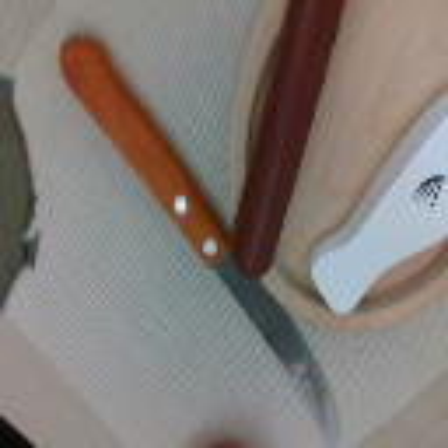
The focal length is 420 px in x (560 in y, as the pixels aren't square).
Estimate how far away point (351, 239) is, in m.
0.20
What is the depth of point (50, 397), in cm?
25.7
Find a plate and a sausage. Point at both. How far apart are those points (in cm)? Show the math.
Plate: at (376, 78), depth ≈ 19.0 cm
Sausage: at (288, 124), depth ≈ 17.4 cm
Difference across the image ≈ 4.4 cm
Depth difference = 19.0 − 17.4 = 1.6 cm
Distance = √(difference across the image² + depth difference²) = √(4.4² + 1.6²) = 4.7 cm
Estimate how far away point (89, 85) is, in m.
0.19
